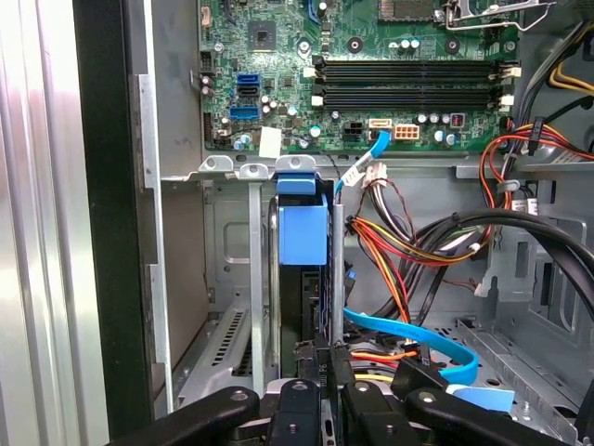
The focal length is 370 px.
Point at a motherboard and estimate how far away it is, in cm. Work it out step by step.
Location: (325, 74)
Endpoints: (200, 76), (516, 76)
Apparent size = 516 - 200 = 316 px
Physical size ≈ 23.8 cm
Distance = focal length · physical size / apparent size = 370 · 23.8 / 316 = 27.9 cm
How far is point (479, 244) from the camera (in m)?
0.26
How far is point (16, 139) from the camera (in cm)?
31.4
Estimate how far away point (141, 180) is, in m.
0.15
